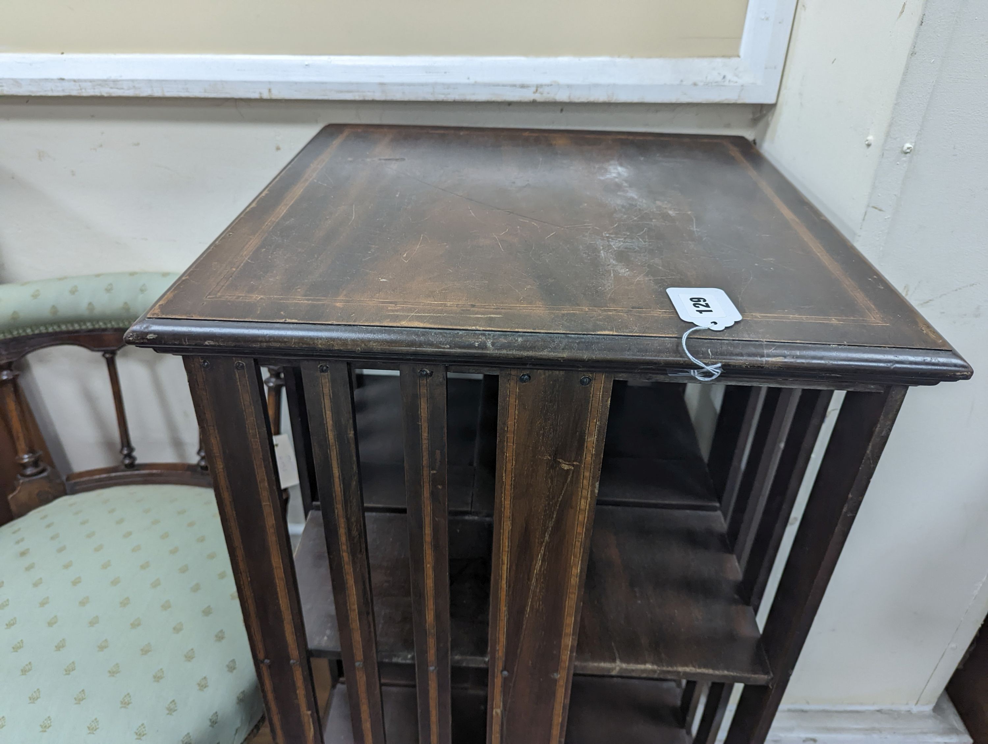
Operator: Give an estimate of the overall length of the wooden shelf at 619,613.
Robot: It comes to about 13.8 in.
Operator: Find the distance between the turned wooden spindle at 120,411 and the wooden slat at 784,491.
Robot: 27.3 in
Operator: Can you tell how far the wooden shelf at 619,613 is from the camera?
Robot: Somewhere near 23.4 in.
